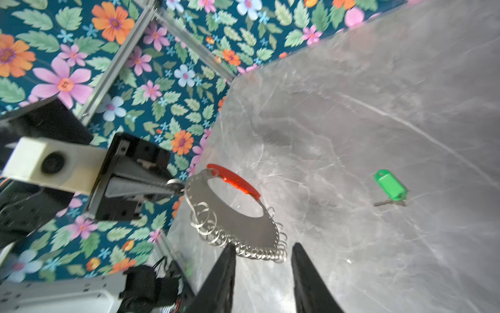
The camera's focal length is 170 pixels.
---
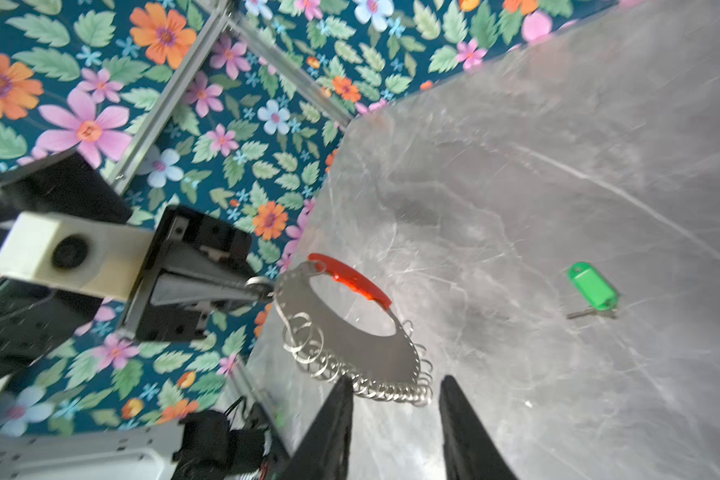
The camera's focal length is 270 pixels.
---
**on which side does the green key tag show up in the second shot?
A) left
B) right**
B

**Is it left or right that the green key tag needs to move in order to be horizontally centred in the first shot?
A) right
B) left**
B

